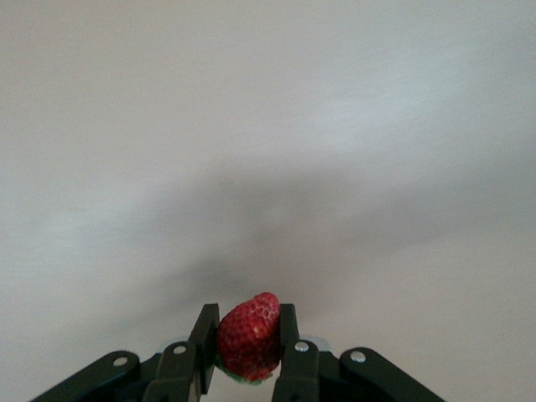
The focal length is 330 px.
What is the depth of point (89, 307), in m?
0.295
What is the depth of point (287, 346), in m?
0.118
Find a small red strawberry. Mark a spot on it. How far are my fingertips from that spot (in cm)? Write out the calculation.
Where the fingertips would meet: at (248, 320), depth: about 16.4 cm
Small red strawberry: at (248, 331), depth: about 12.9 cm
Forward = object depth - fingertip depth = 12.9 - 16.4 = -3.5 cm
Right of the fingertips: about 0.2 cm
Down from the fingertips: about -0.8 cm
Straight-line distance = sqrt(forward^2 + right^2 + down^2) = sqrt((-3.5)^2 + 0.2^2 + (-0.8)^2) = 3.6 cm
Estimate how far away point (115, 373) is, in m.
0.102
